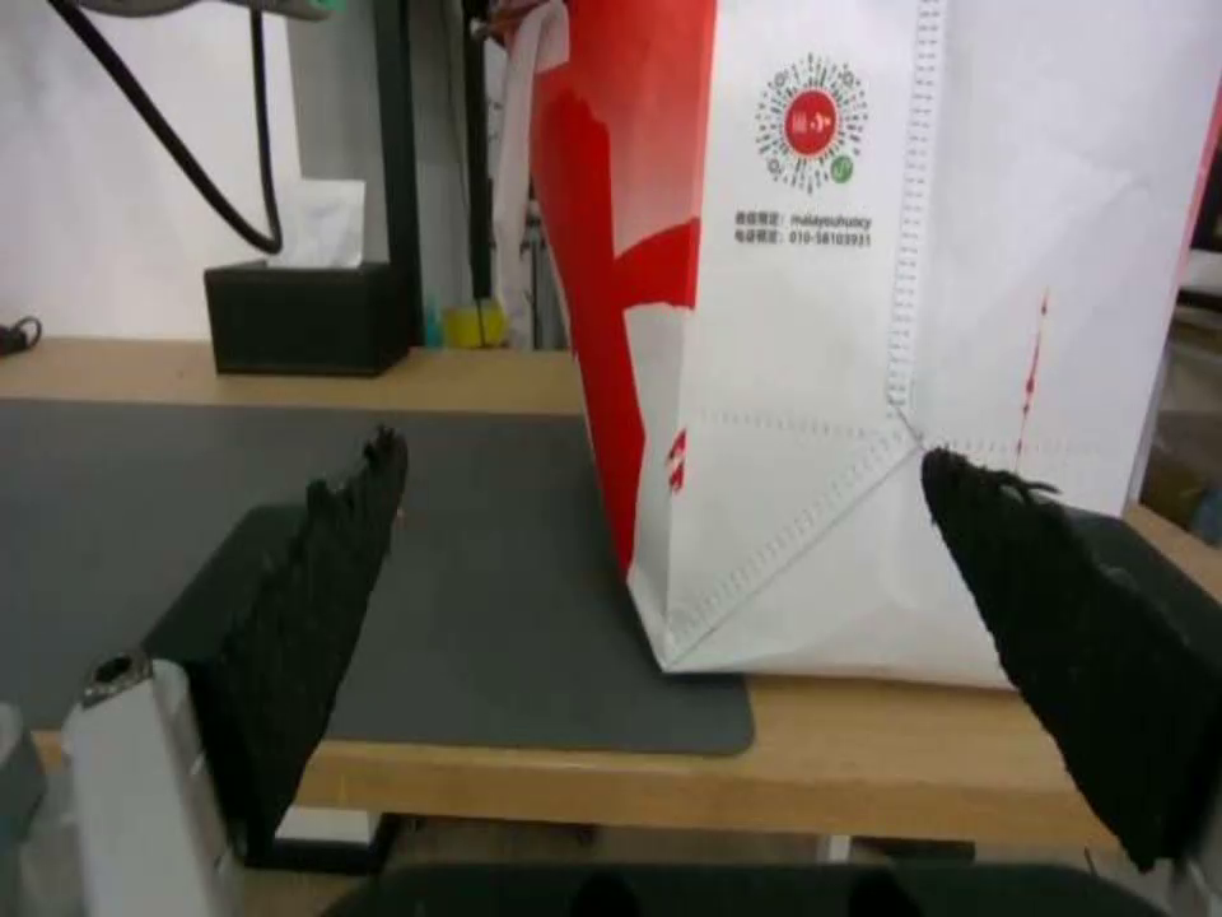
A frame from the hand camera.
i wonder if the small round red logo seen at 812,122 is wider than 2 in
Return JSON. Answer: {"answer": false}
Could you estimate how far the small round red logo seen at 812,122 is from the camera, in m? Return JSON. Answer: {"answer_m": 0.250}
